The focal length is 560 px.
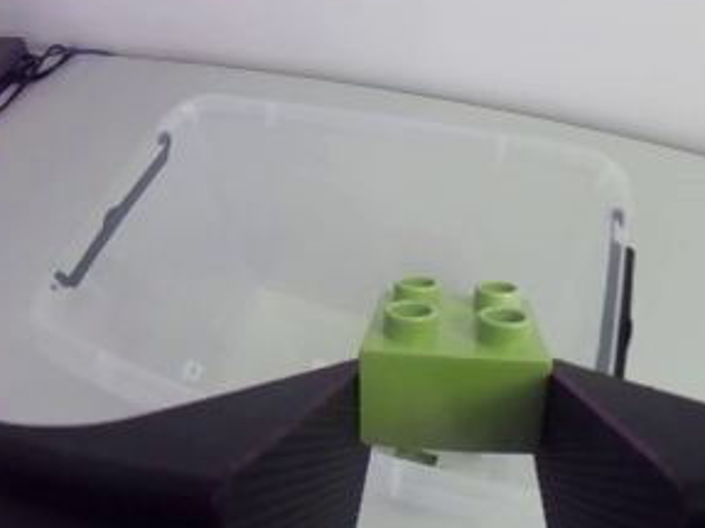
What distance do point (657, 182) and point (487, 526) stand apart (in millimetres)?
359

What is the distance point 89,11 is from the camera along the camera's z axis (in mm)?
740

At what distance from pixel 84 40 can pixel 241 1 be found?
0.373m

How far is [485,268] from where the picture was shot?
1.165ft

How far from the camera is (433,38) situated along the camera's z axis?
54.5 cm

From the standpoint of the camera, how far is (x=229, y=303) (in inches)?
17.10

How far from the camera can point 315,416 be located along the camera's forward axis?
7.1 cm

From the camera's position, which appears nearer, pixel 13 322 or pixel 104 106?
pixel 13 322

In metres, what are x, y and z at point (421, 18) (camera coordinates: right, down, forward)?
(0.064, -0.252, 0.533)

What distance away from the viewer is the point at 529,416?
0.294 ft

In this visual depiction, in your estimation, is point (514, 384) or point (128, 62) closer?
point (514, 384)

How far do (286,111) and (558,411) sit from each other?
11.16 inches

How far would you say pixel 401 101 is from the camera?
601 mm

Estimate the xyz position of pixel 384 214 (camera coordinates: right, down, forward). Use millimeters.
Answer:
(20, -31, 354)

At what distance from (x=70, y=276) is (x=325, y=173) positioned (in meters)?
0.167

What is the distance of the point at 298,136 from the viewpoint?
33.2cm

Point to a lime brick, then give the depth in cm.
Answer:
[460, 372], 9.0 cm

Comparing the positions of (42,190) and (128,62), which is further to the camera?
(128,62)
